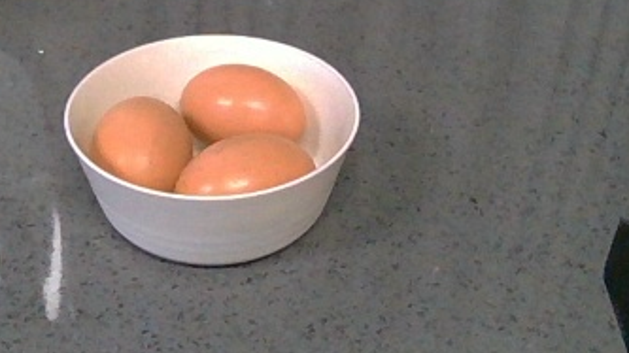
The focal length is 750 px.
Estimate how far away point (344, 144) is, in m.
0.281
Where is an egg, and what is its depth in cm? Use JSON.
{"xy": [252, 161], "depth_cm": 27.9}
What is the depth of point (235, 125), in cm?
32.4
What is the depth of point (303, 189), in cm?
27.2
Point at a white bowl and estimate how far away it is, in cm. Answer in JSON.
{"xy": [180, 227], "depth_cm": 27.0}
